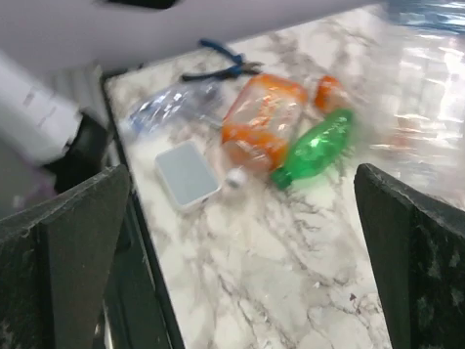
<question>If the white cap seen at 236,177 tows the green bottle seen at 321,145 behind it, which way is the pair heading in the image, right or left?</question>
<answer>Left.</answer>
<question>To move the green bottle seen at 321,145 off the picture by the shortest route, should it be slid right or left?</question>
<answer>Right.</answer>
